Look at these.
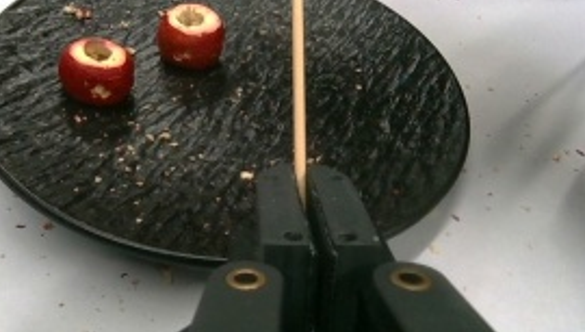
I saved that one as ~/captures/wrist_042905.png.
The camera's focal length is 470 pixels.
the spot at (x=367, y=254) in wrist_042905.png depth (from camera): 8 centimeters
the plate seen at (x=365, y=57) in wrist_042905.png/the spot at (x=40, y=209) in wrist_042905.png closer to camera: the spot at (x=40, y=209) in wrist_042905.png
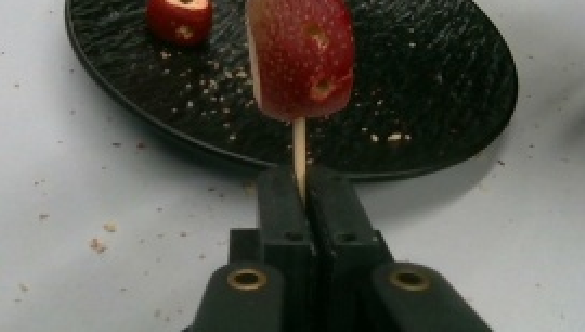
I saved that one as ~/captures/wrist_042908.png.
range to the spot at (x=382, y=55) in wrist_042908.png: 24 centimeters
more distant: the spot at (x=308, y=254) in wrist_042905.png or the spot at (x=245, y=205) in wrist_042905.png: the spot at (x=245, y=205) in wrist_042905.png
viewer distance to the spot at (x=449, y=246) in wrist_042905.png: 19 centimeters
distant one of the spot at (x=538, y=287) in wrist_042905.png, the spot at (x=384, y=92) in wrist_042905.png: the spot at (x=384, y=92) in wrist_042905.png
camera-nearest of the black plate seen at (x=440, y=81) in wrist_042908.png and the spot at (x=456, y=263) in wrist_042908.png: the spot at (x=456, y=263) in wrist_042908.png
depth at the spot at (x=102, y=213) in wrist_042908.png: 16 centimeters
